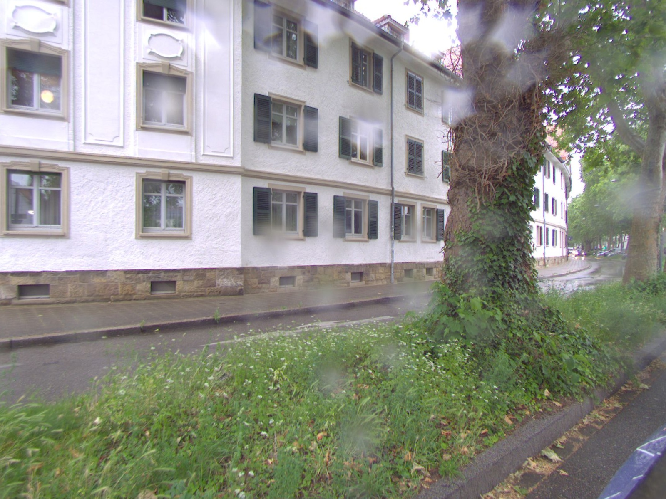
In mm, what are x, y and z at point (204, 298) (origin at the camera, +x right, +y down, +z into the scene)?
(-3689, 1366, 11776)

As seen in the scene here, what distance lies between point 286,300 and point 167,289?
3.52 meters

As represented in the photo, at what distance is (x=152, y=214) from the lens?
12.1 meters

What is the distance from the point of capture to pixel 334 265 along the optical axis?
50.2 ft

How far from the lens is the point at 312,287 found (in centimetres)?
1462

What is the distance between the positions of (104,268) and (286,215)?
5886 mm

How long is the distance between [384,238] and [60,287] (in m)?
11.7

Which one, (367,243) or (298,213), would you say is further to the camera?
(367,243)

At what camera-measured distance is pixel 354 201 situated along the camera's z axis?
56.2 feet

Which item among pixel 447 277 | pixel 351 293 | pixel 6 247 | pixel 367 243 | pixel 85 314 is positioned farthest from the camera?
pixel 367 243

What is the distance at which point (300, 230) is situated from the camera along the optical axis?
14.5 m

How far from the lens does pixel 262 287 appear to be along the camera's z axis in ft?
43.9

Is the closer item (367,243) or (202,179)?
(202,179)

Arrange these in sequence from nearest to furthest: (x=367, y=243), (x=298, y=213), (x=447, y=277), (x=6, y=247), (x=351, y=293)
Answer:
1. (x=447, y=277)
2. (x=6, y=247)
3. (x=351, y=293)
4. (x=298, y=213)
5. (x=367, y=243)

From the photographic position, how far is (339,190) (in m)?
15.6

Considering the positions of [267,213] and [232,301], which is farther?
[267,213]

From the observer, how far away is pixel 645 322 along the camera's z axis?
692 centimetres

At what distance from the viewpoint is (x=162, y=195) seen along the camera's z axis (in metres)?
11.9

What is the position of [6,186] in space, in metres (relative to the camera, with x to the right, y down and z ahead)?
(-8.27, -1.55, 10.18)

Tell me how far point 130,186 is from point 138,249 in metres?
1.72

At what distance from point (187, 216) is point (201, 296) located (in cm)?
229

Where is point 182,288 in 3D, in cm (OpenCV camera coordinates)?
(-438, 111, 1187)

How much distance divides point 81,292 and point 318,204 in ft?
25.7
